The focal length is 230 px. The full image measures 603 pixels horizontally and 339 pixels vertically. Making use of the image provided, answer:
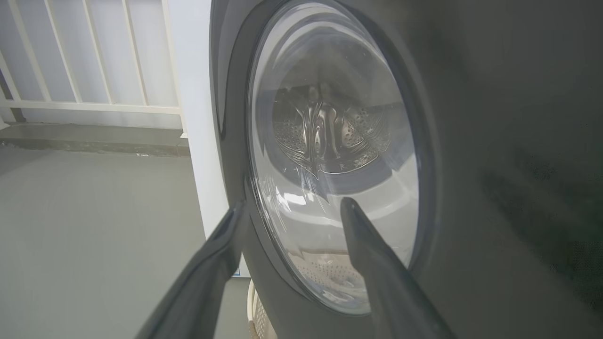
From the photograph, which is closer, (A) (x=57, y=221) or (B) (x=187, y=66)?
(B) (x=187, y=66)

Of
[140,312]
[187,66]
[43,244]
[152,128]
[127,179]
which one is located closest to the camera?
[187,66]

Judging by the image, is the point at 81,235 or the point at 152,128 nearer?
the point at 81,235

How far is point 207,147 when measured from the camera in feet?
1.435

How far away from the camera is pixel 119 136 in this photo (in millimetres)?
1166

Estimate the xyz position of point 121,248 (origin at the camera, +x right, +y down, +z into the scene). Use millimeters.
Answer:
(-528, 251, 672)

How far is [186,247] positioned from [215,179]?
0.362m

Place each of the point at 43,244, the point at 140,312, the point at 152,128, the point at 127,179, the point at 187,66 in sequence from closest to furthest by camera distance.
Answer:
the point at 187,66
the point at 140,312
the point at 43,244
the point at 127,179
the point at 152,128

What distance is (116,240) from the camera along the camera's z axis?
27.38 inches

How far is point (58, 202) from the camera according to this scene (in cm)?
82.1

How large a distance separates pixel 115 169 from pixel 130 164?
70 millimetres

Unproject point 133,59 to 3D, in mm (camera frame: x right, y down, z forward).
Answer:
(-761, -477, 1040)

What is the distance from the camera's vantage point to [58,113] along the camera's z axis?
1.171 m

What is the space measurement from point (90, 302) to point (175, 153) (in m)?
0.771

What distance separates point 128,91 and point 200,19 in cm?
104.4

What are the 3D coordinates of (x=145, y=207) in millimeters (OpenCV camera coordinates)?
(-564, 161, 842)

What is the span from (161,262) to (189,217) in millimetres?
188

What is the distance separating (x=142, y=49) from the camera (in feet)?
3.354

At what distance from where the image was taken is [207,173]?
46.0 centimetres

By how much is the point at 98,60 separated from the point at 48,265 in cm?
89.9

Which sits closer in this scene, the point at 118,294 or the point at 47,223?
the point at 118,294

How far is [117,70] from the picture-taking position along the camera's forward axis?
41.75 inches

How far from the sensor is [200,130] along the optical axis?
423 mm
